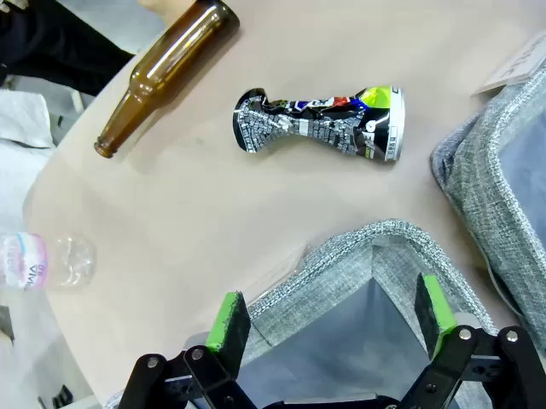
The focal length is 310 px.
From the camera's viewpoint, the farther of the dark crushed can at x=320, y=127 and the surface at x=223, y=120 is the surface at x=223, y=120.
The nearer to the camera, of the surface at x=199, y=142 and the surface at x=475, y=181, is the surface at x=475, y=181.
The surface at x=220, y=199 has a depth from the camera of 277 millimeters.
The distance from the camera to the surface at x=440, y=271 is 146 millimeters.
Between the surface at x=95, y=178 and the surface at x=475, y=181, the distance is 374 millimeters.
